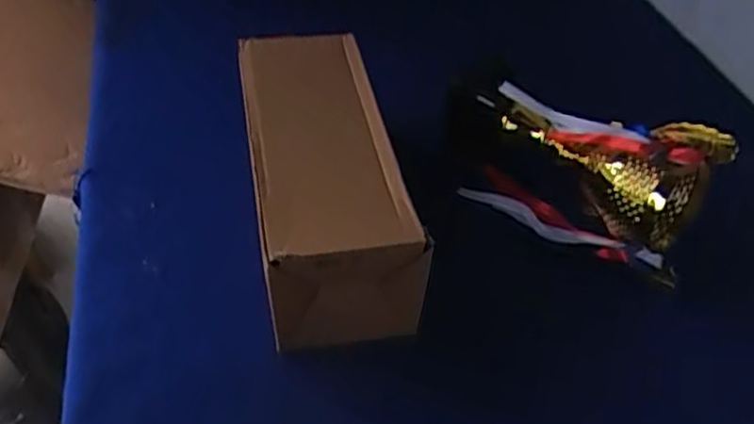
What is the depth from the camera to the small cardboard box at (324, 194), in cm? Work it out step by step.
Edge pixels: (320, 35), (358, 342)
Physical size across the line of sight ≈ 25.3 cm
Size in pixels = sqrt((358 - 320)^2 + (342 - 35)^2) = 309 px
Focal length ≈ 690 px
Distance = focal length * physical size / size in pixels = 690 * 25.3 / 309 = 56.5 cm
